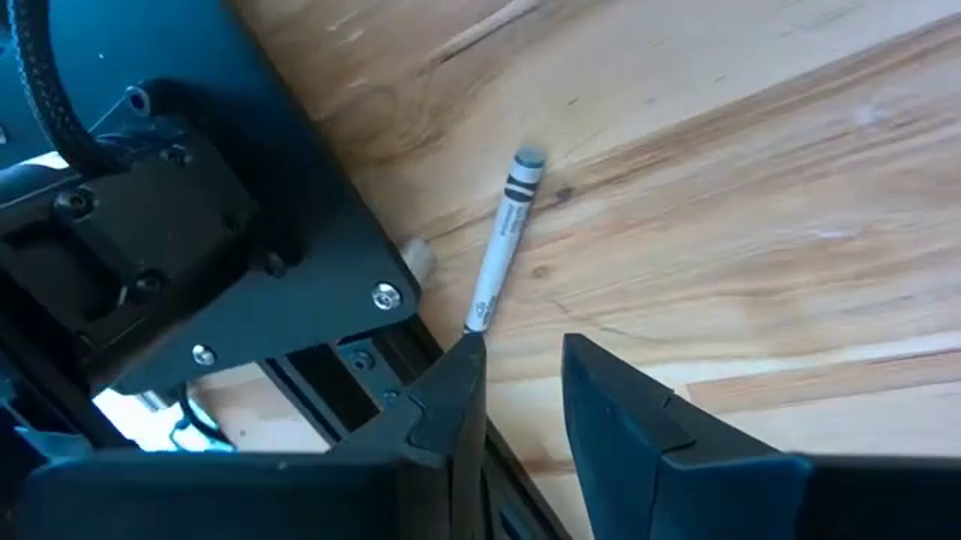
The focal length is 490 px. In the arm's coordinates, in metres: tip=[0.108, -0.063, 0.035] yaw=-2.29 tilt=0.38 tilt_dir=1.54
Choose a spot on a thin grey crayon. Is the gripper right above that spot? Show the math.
Thin grey crayon: pixel (500, 239)
Where the gripper would land: (565, 247)
Gap right in the picture ≈ -0.020 m
Gap up in the picture ≈ 0.003 m
Picture right, in the arm's axes = (cos(yaw), sin(yaw)) = (cos(-2.29), sin(-2.29)) = (-0.659, -0.752)
Picture up, in the arm's axes = (-sin(yaw), cos(yaw)) = (0.752, -0.659)
Move = gap right · picture right + gap up · picture up = -0.020 · (-0.659, -0.752) + 0.003 · (0.752, -0.659) = (0.015, 0.013) m
Goal = tip + move = (0.108, -0.063) + (0.015, 0.013) = (0.123, -0.050) m
Distance to move = √(0.015² + 0.013²) = 0.01985 m
Lined up (within 0.02 m)? 0.01985 < 0.02, so yes
